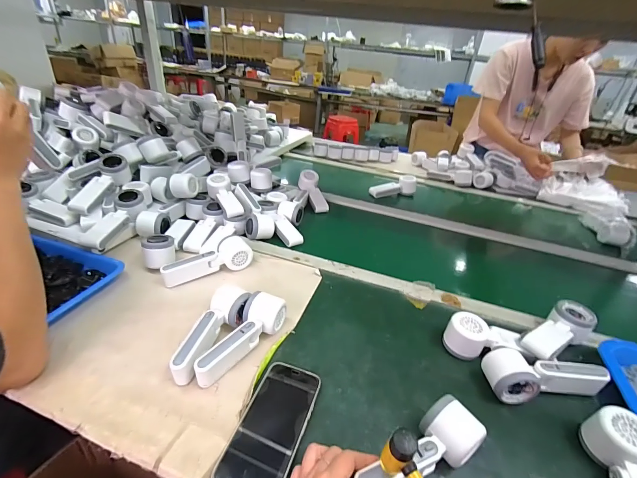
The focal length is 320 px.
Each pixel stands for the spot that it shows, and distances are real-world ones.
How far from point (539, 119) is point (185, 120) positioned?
4.899 feet

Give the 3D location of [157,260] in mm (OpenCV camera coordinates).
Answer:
(-314, 43, 616)

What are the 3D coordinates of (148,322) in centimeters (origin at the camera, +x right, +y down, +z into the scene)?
(-27.4, 13.5, 50.8)

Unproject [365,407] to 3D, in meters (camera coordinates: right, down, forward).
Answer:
(0.063, 0.226, 0.424)

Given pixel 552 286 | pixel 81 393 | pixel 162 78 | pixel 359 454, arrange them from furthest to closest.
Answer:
pixel 162 78 → pixel 552 286 → pixel 81 393 → pixel 359 454

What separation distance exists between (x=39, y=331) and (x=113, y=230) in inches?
10.78

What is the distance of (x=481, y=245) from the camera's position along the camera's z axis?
1.521 metres

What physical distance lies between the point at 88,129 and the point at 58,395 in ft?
2.522

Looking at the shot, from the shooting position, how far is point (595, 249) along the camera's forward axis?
0.945 m

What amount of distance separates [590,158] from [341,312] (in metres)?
1.184

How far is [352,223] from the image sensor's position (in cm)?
95.7

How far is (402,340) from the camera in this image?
0.520 meters

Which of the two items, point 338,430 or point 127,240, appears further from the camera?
point 127,240

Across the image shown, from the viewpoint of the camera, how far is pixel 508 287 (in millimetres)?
1471

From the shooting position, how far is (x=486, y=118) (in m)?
1.344

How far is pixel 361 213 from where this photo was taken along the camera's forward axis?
955 millimetres

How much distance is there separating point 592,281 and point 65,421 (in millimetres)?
1640

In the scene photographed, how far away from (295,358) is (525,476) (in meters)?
0.314

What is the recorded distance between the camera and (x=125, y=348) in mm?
462

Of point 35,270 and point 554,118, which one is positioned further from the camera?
point 554,118

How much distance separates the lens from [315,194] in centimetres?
94.8

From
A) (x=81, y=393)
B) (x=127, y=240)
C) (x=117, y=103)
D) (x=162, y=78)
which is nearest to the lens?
(x=81, y=393)

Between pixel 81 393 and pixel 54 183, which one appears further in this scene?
pixel 54 183
